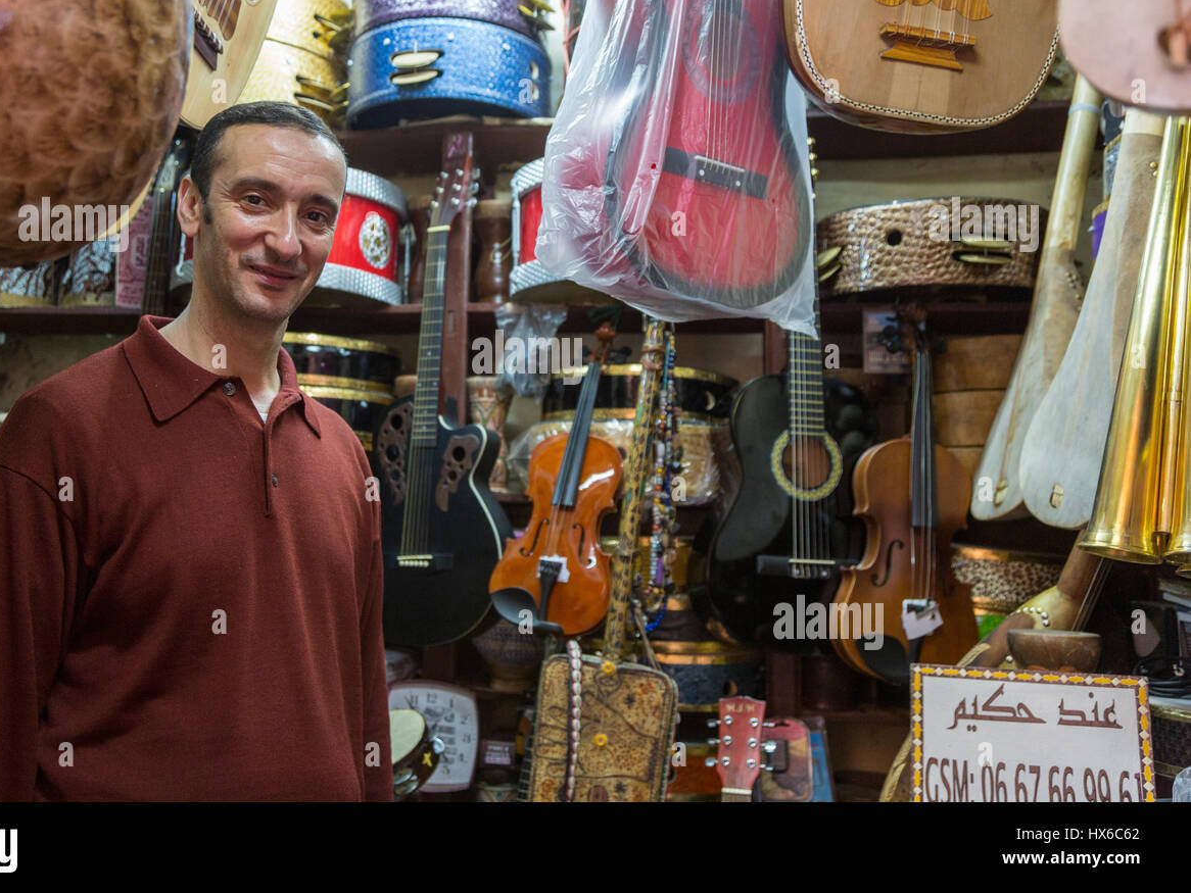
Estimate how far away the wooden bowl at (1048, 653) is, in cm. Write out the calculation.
Endpoints: (1008, 647), (1101, 654)
Real size ≈ 13.5 cm
Size in the image = sqrt((1101 - 1008)^2 + (654 - 647)^2) = 93 px
Focal length ≈ 970 px
Distance = focal length * real size / size in the image = 970 * 13.5 / 93 = 140.8 cm
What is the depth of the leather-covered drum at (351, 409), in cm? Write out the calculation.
Endpoints: (301, 384), (372, 450)
Real size ≈ 29.9 cm
Size in the image = sqrt((372 - 301)^2 + (450 - 384)^2) = 97 px
Distance = focal length * real size / size in the image = 970 * 29.9 / 97 = 299.0 cm
